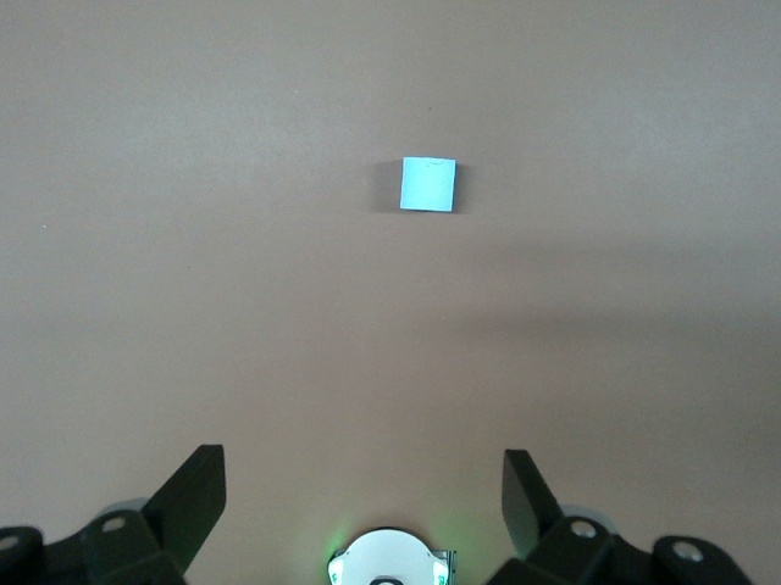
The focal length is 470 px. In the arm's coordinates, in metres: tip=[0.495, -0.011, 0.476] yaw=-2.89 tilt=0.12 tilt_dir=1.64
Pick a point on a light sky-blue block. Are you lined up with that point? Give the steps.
Light sky-blue block: pixel (427, 177)
Spot straight below the gripper: (394, 271)
Error right in the picture ≈ 0.041 m
Error up in the picture ≈ 0.121 m
Picture right, in the arm's axes = (cos(yaw), sin(yaw)) = (cos(-2.89), sin(-2.89)) = (-0.969, -0.249)
Picture up, in the arm's axes = (-sin(yaw), cos(yaw)) = (0.249, -0.969)
Move = error right × picture right + error up × picture up = 0.041 × (-0.969, -0.249) + 0.121 × (0.249, -0.969) = (-0.010, -0.127) m
Goal = tip + move = (0.495, -0.011) + (-0.010, -0.127) = (0.485, -0.138) m
Distance to move = √((-0.010)² + (-0.127)²) = 0.127 m
Lined up (within 0.02 m)? 0.127 ≥ 0.02, so no
